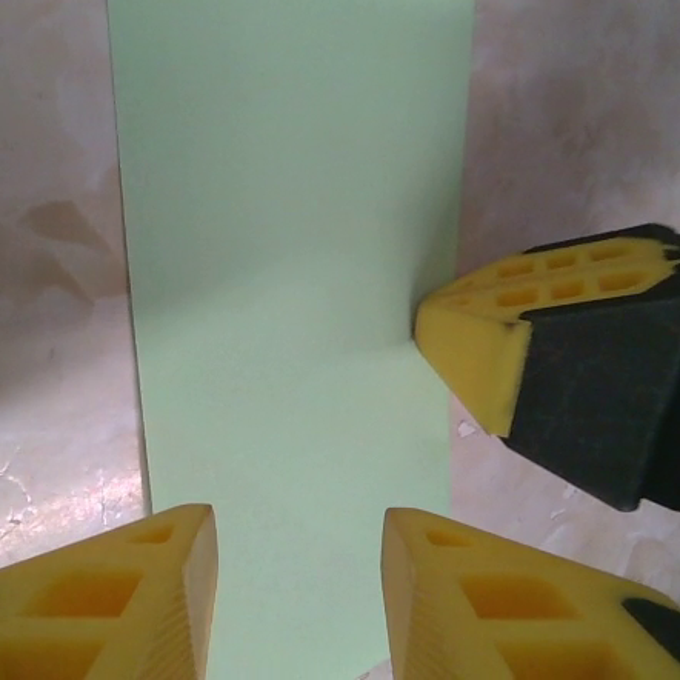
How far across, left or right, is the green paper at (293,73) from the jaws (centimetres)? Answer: 0.2 centimeters left.
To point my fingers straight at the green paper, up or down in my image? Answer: Up.
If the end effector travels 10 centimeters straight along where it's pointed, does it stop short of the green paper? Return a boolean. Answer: False
